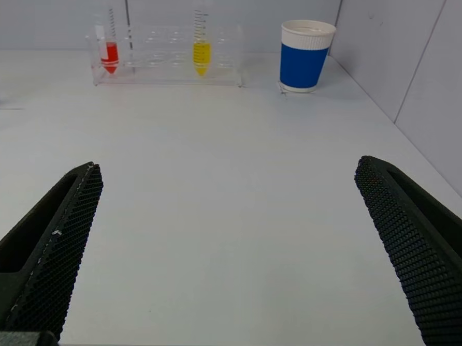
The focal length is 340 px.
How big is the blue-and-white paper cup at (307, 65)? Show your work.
Actual span ≈ 11.0 cm
Edges: (306, 92), (309, 20)
Apparent span = √((309 - 306)² + (92 - 20)²) = 72 px
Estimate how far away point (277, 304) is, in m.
0.240
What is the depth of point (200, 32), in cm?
53.4
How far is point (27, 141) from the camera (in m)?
0.406
